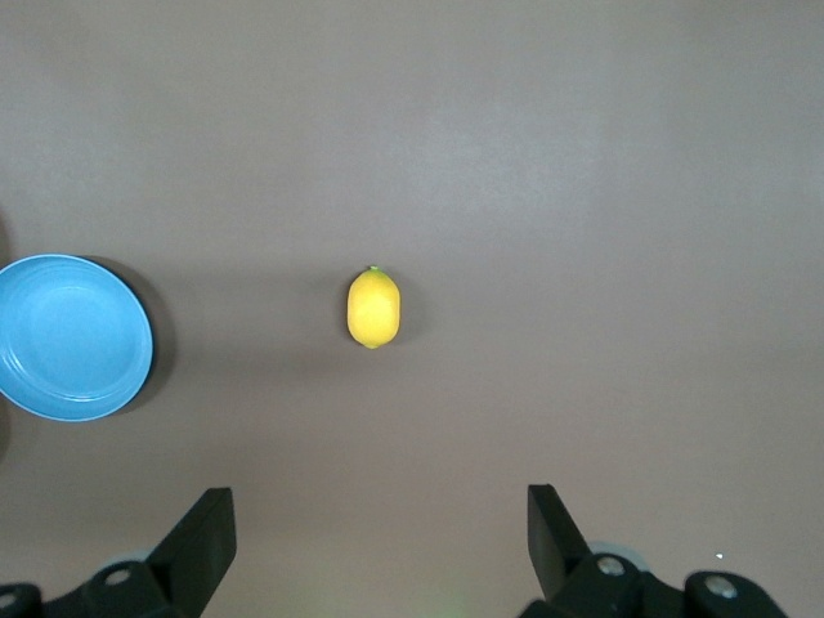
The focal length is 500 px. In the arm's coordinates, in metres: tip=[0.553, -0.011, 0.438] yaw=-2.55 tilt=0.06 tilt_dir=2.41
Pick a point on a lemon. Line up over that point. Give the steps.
Lemon: pixel (374, 308)
Spot straight below the gripper: (395, 303)
Error right in the picture ≈ -0.023 m
Error up in the picture ≈ -0.004 m
Picture right, in the arm's axes = (cos(yaw), sin(yaw)) = (cos(-2.55), sin(-2.55)) = (-0.830, -0.558)
Picture up, in the arm's axes = (-sin(yaw), cos(yaw)) = (0.558, -0.830)
Move = error right × picture right + error up × picture up = -0.023 × (-0.830, -0.558) + (-0.004) × (0.558, -0.830) = (0.017, 0.016) m
Goal = tip + move = (0.553, -0.011) + (0.017, 0.016) = (0.570, 0.005) m
Distance to move = √(0.017² + 0.016²) = 0.023 m
Lined up before the move (within 0.02 m)? 0.023 ≥ 0.02, so no
